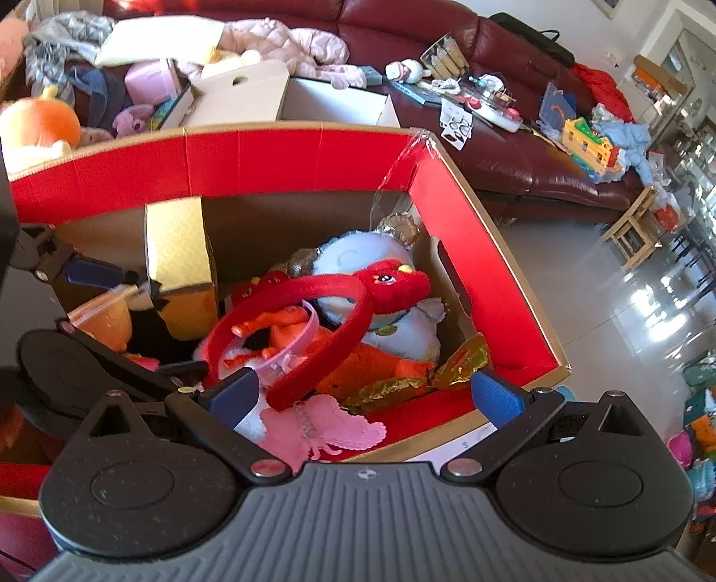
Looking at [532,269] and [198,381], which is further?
[532,269]

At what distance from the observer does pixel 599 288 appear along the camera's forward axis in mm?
1680

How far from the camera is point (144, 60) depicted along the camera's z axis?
51.1 cm

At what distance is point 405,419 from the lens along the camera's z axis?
0.18 m

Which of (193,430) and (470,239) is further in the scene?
(470,239)

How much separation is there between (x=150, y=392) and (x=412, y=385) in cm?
14.8

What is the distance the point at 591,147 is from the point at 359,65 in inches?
51.69

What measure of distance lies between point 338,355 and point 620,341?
77.28 inches

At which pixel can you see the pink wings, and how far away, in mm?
[322,430], 165 mm

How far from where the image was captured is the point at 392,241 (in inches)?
12.81

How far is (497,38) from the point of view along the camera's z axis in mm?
1256

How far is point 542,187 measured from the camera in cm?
130.8

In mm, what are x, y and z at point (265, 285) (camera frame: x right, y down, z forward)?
(-97, -6, 311)

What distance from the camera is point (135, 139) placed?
0.21 metres

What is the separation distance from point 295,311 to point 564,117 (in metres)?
2.06

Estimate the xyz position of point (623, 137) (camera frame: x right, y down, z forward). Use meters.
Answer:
(1.759, -1.053, 1.607)

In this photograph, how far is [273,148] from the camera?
27.4cm

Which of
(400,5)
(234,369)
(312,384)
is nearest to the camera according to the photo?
(312,384)
